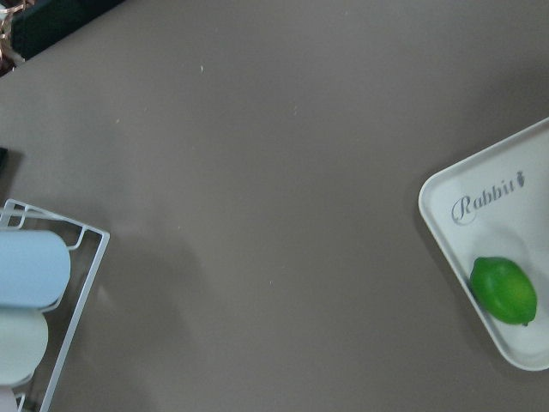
Query: What's the depth to the surface at column 388, row 287?
A: 42.2 cm
B: 26.9 cm
Result: A: 42.2 cm
Query: How far away does the surface at column 265, row 25 sit from the point where this was shot?
A: 68.3 cm
B: 46.7 cm
Result: B: 46.7 cm
Query: Can you tell how far the surface at column 221, row 279 is from the camera?
A: 44.1 cm
B: 24.3 cm
C: 13.4 cm
Result: A: 44.1 cm
Query: I need to know: is the surface at column 375, row 143 over 30 cm from the camera?
A: Yes
B: No
Result: A: Yes
Query: Kindly provide the distance between the surface at column 372, row 360 and the surface at column 356, row 310.
A: 5.4 cm
B: 8.9 cm
Result: A: 5.4 cm
Query: How much is the distance from the surface at column 375, row 143 to the surface at column 221, row 279?
A: 8.8 cm
B: 36.2 cm
C: 14.1 cm
D: 22.6 cm
Result: D: 22.6 cm
Query: Could you estimate how far the surface at column 145, row 191 is from the camera?
A: 16.5 cm
B: 46.1 cm
C: 27.6 cm
Result: B: 46.1 cm
Query: Report the depth value at the surface at column 356, row 310.
A: 85.4 cm
B: 42.2 cm
Result: B: 42.2 cm
